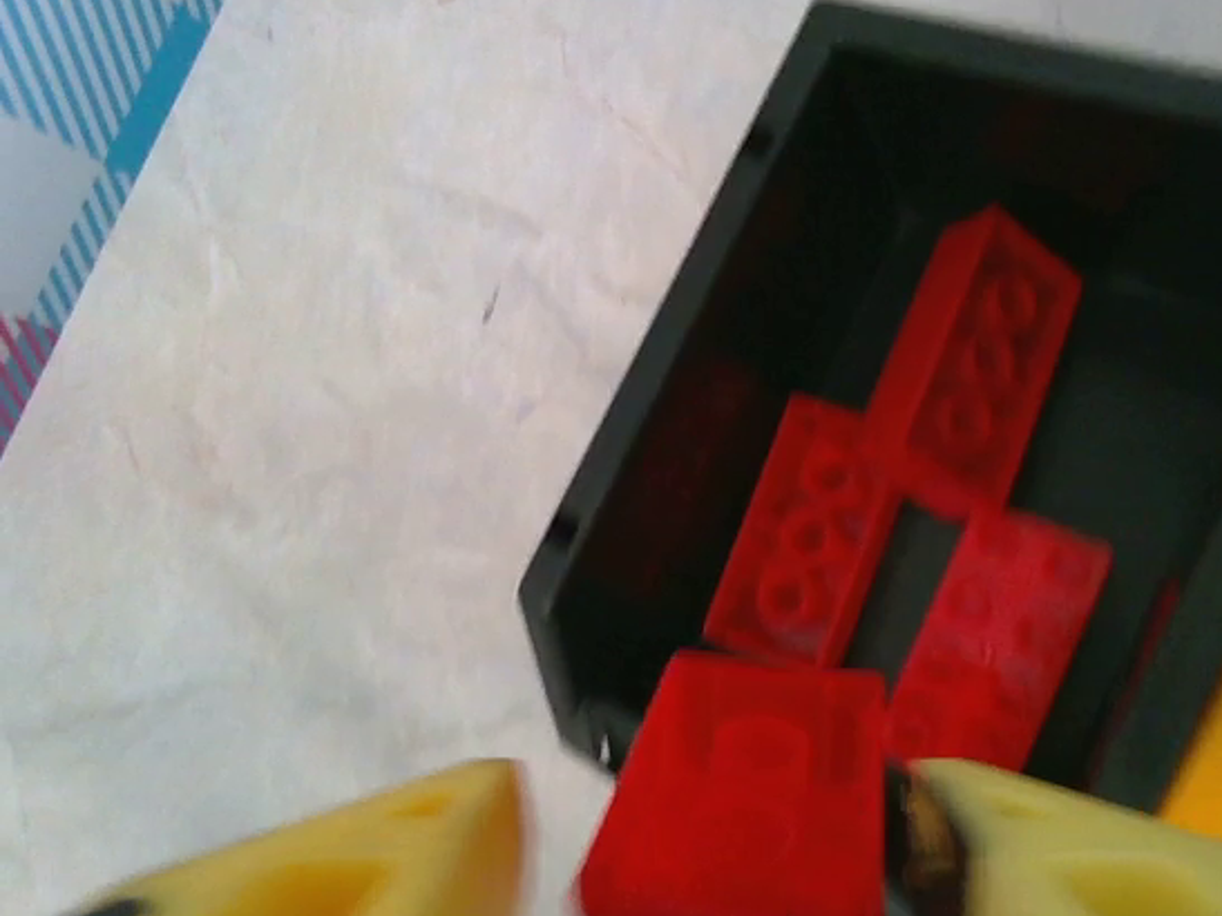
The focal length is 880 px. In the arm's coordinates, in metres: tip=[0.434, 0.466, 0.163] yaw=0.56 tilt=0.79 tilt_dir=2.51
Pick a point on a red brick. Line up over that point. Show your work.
Red brick: at (749, 807)
Where the gripper would land: (718, 805)
Offset right in the picture ~ 0.004 m
Offset up in the picture ~ 0.000 m
Picture right, in the arm's axes = (cos(yaw), sin(yaw)) = (cos(0.56), sin(0.56)) = (0.847, 0.531)
Picture up, in the arm's axes = (-sin(yaw), cos(yaw)) = (-0.531, 0.847)
Move = offset right * picture right + offset up * picture up = 0.004 * (0.847, 0.531) + 0.000 * (-0.531, 0.847) = (0.003, 0.002) m
New position = tip + move = (0.434, 0.466) + (0.003, 0.002) = (0.437, 0.468) m
Distance to move = sqrt(0.003**2 + 0.002**2) = 0.004 m
Lined up before the move (within 0.02 m)? 0.004 < 0.02, so yes
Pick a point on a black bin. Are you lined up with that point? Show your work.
Black bin: at (666, 371)
Where the gripper would land: (718, 805)
Offset right in the picture ~ -0.033 m
Offset up in the picture ~ 0.077 m
Picture right, in the arm's axes = (cos(yaw), sin(yaw)) = (cos(0.56), sin(0.56)) = (0.847, 0.531)
Picture up, in the arm's axes = (-sin(yaw), cos(yaw)) = (-0.531, 0.847)
Move = offset right * picture right + offset up * picture up = -0.033 * (0.847, 0.531) + 0.077 * (-0.531, 0.847) = (-0.069, 0.048) m
New position = tip + move = (0.434, 0.466) + (-0.069, 0.048) = (0.365, 0.514) m
Distance to move = sqrt((-0.069)**2 + 0.048**2) = 0.084 m
Lined up (within 0.02 m)? 0.084 >= 0.02, so no
